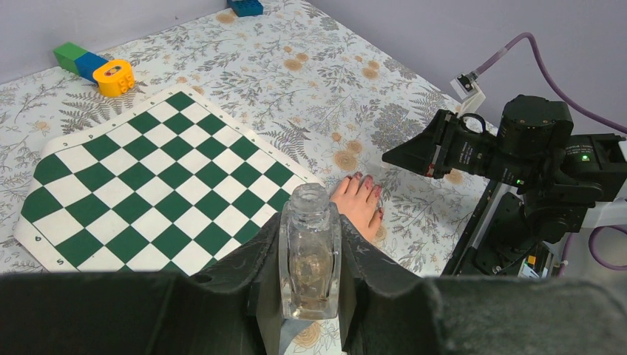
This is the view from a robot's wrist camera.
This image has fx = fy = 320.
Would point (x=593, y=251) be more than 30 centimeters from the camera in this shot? Yes
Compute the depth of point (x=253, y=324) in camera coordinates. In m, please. 0.070 meters
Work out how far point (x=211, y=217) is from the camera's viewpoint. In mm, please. 451 millimeters
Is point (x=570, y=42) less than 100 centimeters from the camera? Yes
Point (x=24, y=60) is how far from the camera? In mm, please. 508 millimeters
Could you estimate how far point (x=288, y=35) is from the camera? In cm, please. 74.9 centimeters
